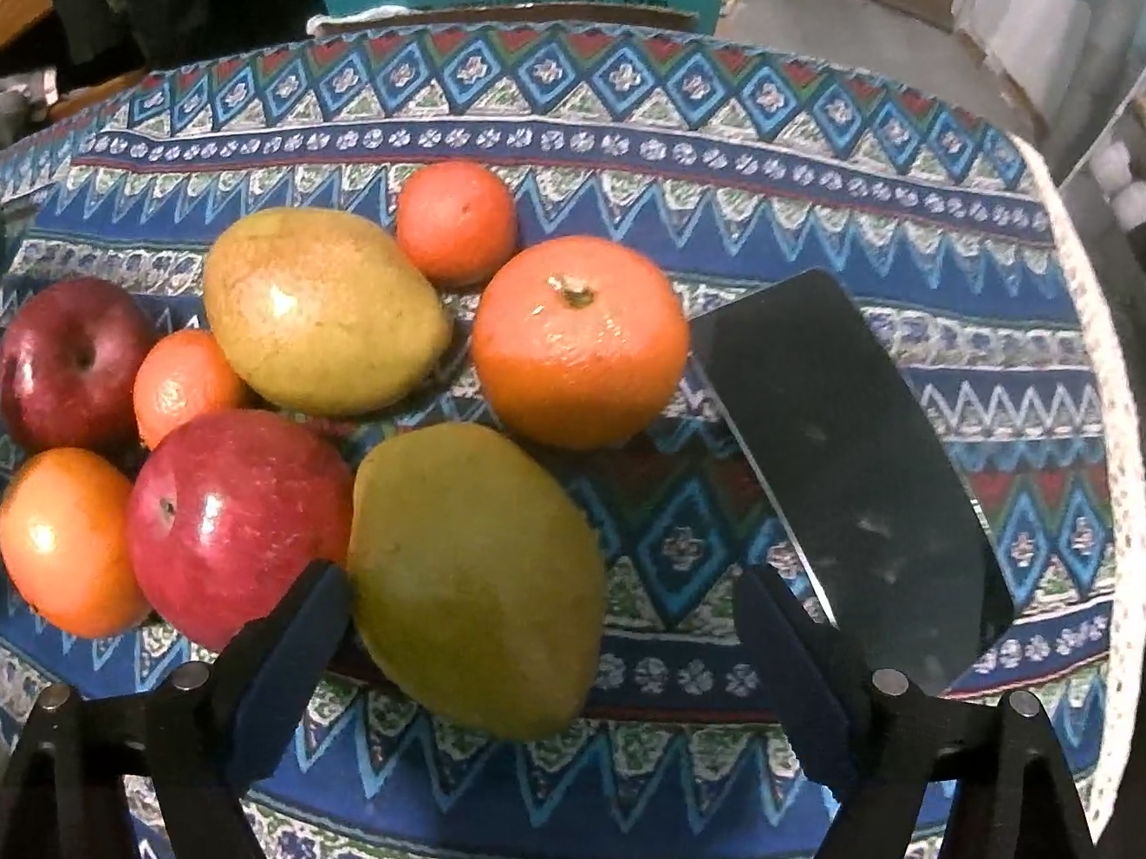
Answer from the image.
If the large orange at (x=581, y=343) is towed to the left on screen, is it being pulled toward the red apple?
Yes
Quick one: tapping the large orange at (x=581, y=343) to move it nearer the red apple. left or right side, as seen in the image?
Right
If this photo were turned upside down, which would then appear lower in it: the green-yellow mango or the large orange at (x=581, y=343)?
The large orange
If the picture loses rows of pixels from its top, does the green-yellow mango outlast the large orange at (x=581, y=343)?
Yes
